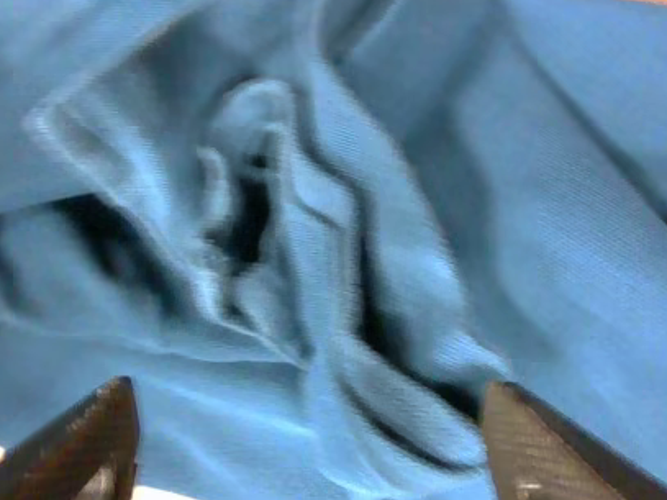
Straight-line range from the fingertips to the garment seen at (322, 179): 7.0 centimetres.
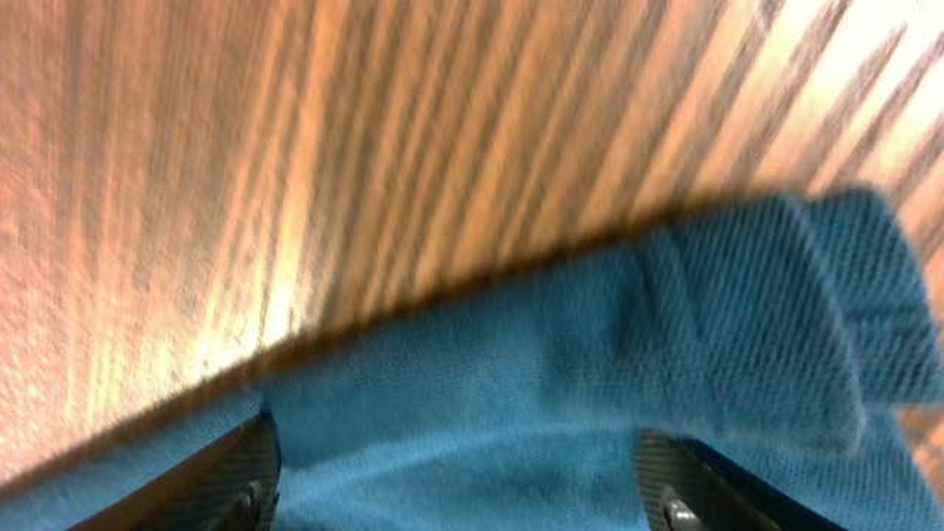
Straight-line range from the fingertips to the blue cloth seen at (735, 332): 5.3 centimetres.
